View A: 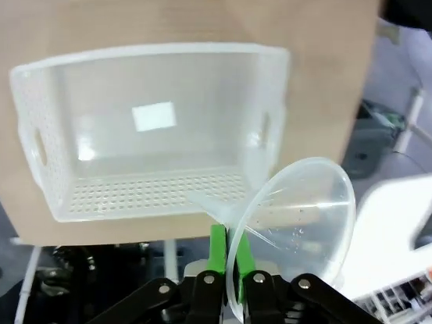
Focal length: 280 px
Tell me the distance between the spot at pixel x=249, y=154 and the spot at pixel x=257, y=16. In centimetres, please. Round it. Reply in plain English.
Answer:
That's roughly 19 centimeters.
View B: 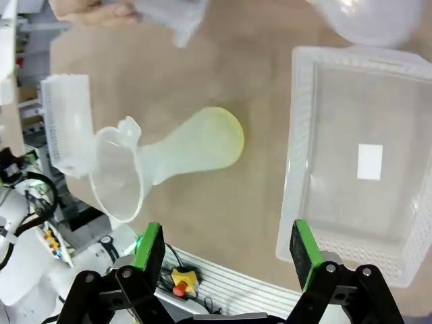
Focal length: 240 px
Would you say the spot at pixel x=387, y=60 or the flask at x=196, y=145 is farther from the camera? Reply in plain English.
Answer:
Looks like the flask at x=196, y=145.
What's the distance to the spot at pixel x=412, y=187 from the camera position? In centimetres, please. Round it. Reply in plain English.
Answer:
Estimated at 27 centimeters.
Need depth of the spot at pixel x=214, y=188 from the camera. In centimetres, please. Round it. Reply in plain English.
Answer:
That's 46 centimeters.
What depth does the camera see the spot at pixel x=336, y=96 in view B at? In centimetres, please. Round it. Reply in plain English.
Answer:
30 centimeters or so.
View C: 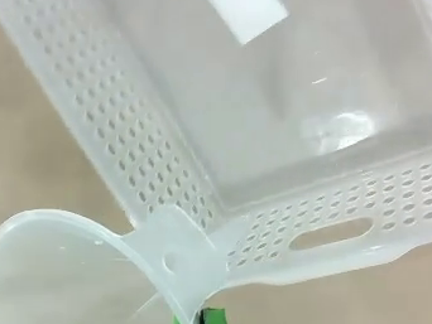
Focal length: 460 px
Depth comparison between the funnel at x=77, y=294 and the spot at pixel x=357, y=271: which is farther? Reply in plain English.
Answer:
The spot at pixel x=357, y=271 is deeper.
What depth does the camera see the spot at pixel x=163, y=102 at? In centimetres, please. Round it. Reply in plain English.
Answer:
Somewhere near 32 centimeters.
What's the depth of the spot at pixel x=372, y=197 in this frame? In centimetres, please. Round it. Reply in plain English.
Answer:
Somewhere near 27 centimeters.
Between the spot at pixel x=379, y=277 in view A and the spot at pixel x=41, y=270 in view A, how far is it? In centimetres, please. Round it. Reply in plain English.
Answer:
About 196 centimeters apart.
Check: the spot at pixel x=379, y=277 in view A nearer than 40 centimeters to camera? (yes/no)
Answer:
no
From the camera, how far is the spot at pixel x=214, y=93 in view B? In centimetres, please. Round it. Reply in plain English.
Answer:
About 39 centimeters from the camera.
